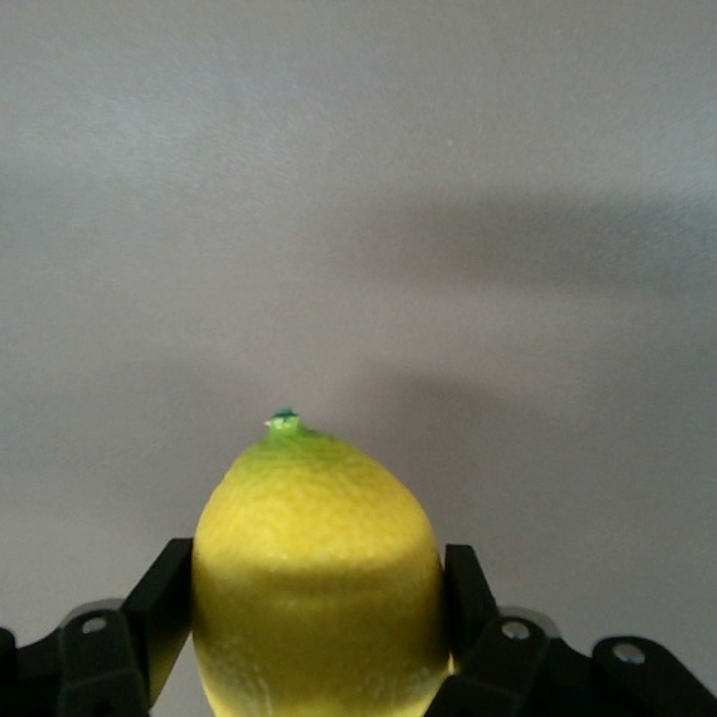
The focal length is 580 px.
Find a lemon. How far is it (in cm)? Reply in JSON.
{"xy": [320, 620], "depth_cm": 12.0}
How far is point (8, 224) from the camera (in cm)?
22.4
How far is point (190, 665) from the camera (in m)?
0.281
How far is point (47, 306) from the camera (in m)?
0.233
